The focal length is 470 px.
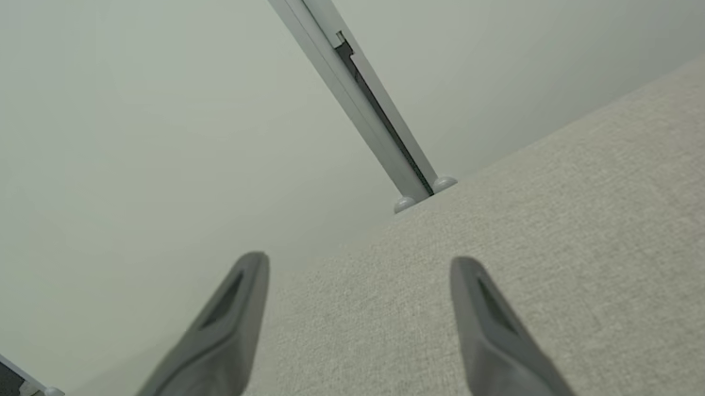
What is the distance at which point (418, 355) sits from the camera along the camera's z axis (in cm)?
25.3

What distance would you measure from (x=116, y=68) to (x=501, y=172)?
0.580 m

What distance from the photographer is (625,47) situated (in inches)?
23.78

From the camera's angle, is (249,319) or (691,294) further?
(691,294)

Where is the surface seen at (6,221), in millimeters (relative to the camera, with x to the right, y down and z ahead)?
(-634, 42, 848)

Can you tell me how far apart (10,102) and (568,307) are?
2.773 feet

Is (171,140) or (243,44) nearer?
(243,44)

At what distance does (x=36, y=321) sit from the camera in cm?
96.6

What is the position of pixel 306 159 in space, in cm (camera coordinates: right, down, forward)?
(-7.1, -5.8, 73.0)

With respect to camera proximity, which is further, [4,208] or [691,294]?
[4,208]

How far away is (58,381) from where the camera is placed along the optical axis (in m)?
1.056

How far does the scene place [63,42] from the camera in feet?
2.248

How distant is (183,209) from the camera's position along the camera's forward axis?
0.795 m

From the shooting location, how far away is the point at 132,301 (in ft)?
2.980

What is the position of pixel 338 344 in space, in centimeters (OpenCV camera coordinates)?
(-1.0, 9.9, 30.4)

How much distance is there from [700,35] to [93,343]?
119.9 centimetres

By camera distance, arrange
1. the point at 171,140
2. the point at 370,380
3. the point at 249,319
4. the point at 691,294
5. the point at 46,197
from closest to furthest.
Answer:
the point at 249,319 → the point at 691,294 → the point at 370,380 → the point at 171,140 → the point at 46,197

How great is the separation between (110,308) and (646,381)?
3.208 feet

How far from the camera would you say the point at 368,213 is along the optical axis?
0.762 metres

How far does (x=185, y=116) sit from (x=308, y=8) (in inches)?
9.65

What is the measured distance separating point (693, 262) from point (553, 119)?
0.492 meters

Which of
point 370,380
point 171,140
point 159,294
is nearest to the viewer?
point 370,380

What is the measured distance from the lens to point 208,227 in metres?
0.809
